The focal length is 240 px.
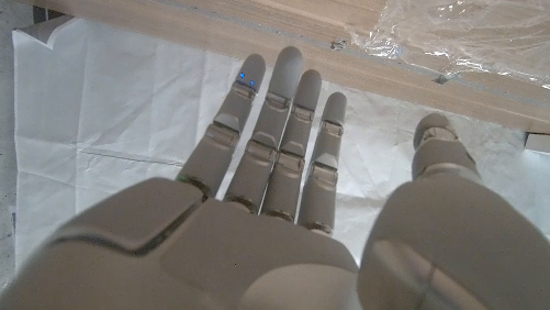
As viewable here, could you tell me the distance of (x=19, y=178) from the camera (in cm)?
59.9

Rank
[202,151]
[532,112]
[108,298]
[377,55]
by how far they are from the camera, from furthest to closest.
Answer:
[532,112], [377,55], [202,151], [108,298]

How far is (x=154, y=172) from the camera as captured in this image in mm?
606

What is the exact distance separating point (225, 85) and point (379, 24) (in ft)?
1.350

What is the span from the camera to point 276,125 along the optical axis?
11.7 cm

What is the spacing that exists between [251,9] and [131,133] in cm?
45.3

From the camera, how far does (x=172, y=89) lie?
0.582 meters

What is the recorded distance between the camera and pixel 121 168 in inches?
23.79

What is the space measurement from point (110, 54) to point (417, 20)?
611mm

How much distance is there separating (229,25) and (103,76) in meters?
0.385

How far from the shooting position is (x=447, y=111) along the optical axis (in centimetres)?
61.2

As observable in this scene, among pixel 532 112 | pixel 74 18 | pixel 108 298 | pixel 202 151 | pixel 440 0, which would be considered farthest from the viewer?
pixel 74 18

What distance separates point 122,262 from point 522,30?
284mm

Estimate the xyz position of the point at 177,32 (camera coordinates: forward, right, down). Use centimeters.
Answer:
(46.6, -17.6, -20.7)

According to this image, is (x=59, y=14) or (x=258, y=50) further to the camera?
(x=59, y=14)

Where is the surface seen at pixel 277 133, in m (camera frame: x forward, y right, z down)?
(0.116, 0.001, -0.009)

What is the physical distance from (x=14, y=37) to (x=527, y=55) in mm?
844

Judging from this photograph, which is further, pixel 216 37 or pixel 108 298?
pixel 216 37

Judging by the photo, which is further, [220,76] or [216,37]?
[220,76]

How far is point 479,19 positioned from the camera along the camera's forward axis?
180 mm

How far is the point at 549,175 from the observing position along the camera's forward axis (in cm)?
65.0

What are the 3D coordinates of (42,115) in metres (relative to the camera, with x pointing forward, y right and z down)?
(0.581, -0.508, -0.079)

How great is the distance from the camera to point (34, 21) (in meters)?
0.550
